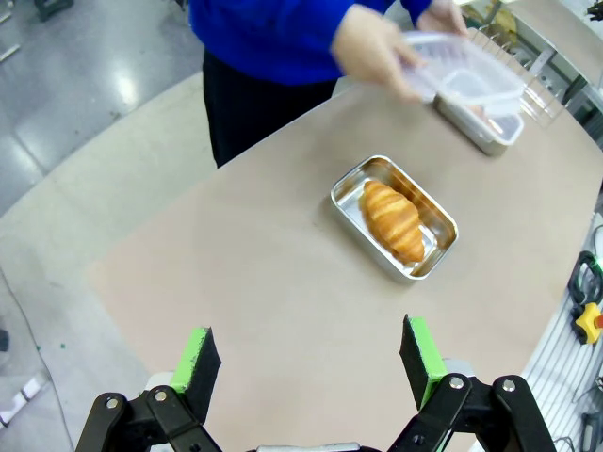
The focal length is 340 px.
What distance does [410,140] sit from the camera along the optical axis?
607 mm

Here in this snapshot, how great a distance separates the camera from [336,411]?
41.6 centimetres

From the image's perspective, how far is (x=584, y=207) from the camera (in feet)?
2.078

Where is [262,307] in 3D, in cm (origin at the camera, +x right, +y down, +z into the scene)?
(-5.4, 10.4, 45.8)

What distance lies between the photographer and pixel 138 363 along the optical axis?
1202 mm

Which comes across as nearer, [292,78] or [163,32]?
[292,78]

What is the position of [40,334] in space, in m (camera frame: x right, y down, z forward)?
(-1.167, 0.463, 1.161)

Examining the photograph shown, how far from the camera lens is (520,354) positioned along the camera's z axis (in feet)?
1.565

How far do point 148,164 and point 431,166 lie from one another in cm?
137.8

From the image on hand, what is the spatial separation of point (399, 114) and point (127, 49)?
6.739 feet

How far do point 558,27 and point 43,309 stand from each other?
9.822 feet

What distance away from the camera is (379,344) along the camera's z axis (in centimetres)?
45.8

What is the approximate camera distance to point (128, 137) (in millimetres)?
1576

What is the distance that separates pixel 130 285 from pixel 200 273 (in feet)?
0.346

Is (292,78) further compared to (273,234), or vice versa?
(292,78)

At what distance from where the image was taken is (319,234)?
510 mm

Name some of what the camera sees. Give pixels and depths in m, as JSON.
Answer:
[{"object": "open tin", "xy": [393, 217], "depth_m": 0.493}]

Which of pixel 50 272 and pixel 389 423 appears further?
pixel 50 272
